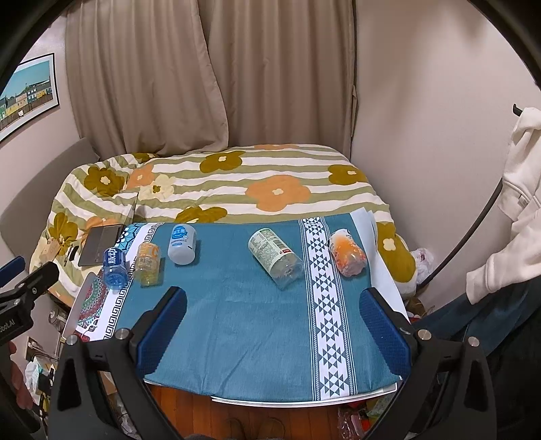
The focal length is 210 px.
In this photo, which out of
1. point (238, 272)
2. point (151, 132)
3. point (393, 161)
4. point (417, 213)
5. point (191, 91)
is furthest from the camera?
point (151, 132)

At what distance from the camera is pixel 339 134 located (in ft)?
4.60

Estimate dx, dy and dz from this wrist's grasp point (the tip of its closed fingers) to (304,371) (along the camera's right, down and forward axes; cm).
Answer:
(5.2, 18.5, 14.0)

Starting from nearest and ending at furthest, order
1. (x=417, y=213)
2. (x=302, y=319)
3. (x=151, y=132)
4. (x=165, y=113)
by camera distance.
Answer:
(x=302, y=319) < (x=417, y=213) < (x=165, y=113) < (x=151, y=132)

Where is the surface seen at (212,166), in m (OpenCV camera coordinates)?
(-0.339, -0.374, 1.136)

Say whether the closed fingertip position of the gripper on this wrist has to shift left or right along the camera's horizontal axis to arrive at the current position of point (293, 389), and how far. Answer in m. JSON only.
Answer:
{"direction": "right", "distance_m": 0.034}

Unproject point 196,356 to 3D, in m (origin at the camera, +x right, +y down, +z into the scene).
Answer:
(-0.126, 0.213, 0.288)

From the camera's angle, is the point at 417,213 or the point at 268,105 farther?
the point at 268,105

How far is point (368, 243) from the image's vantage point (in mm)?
418

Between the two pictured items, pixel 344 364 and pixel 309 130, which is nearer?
pixel 344 364

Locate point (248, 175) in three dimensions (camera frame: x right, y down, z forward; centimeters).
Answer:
(-11.8, -28.2, 104.6)

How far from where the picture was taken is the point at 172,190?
3.354 ft

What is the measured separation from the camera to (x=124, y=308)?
345mm

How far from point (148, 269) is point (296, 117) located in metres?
1.40

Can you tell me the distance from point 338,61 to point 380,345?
160.4 cm

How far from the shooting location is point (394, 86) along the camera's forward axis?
737 millimetres

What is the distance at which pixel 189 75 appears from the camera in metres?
0.99

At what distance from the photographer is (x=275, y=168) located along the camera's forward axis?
3.571 feet

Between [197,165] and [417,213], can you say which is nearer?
[417,213]

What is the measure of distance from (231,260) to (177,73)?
1.33 meters

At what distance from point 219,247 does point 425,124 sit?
0.93m

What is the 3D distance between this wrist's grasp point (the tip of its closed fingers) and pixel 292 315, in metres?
0.25

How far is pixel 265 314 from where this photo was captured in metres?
0.35

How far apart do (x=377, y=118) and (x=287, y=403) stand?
132.2 centimetres

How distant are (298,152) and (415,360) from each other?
1.29m

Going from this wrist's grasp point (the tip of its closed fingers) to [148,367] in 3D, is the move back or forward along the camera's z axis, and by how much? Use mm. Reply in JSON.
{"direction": "back", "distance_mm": 69}

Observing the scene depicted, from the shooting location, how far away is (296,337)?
1.034 feet
